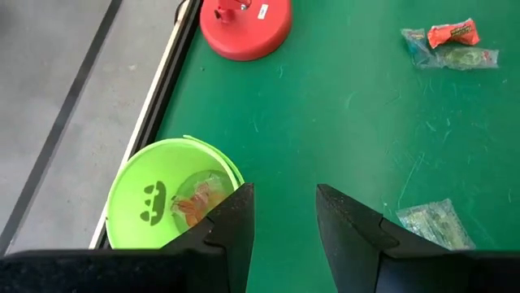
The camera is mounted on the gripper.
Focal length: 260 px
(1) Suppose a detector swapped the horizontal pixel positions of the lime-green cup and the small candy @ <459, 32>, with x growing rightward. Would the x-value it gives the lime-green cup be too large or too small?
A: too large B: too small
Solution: A
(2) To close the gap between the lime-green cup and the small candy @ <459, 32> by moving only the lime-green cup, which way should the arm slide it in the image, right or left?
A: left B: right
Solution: B
